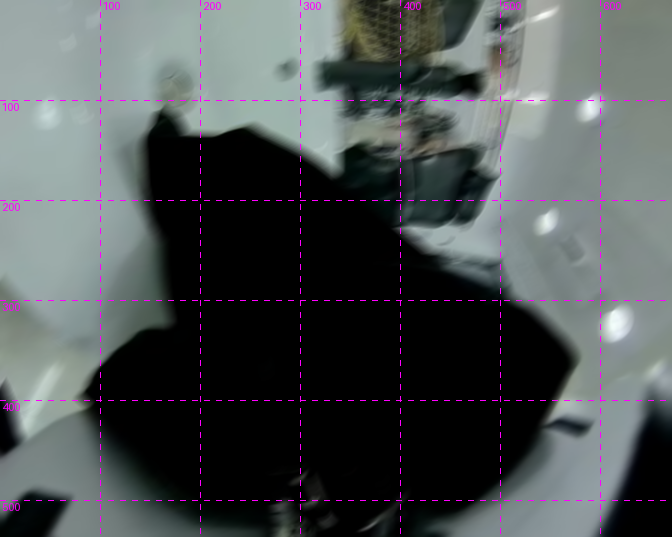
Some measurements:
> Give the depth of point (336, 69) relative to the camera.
21 cm.
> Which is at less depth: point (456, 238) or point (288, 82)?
Point (288, 82).
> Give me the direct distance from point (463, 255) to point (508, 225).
Best guess: 172 cm.
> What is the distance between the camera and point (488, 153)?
About 438 cm from the camera.
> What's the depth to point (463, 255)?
I'd estimate 526 cm.
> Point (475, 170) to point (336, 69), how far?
I'd say 93 cm.
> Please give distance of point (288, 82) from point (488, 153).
I get 634 cm.
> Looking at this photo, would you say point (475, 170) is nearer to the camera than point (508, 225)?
Yes
